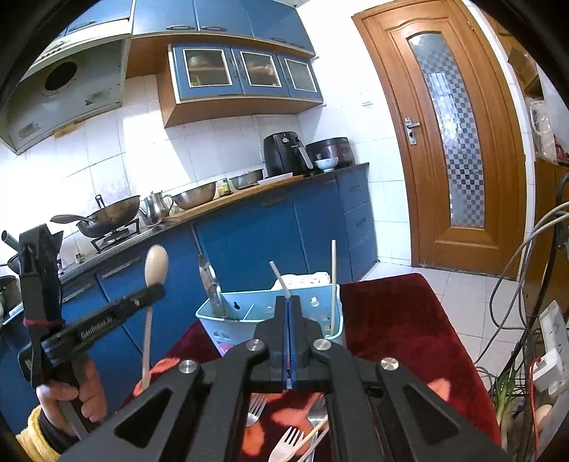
[request] What's the z-distance of the metal utensil @ <210, 284> from the camera? (in centimeters) Roughly is fine.
[reply] 32cm.
[request] Please estimate how far the pale wooden spoon @ <155, 265> lies from the metal utensil @ <210, 284>. (in centimeters) Roughly is fine.
[reply] 12cm.
[request] Compute the depth of the pale wooden spoon @ <155, 265> in camera coordinates. (in centimeters) Roughly is fine.
[reply] 21cm.
[request] What depth would a depth sensor at the camera report for the red floral desk cloth @ <391, 313>? (in centimeters) Roughly is fine.
[reply] 37cm.
[request] Which is nearer in depth, the spot at <155, 297> or the spot at <405, 170>?
[reply] The spot at <155, 297>.
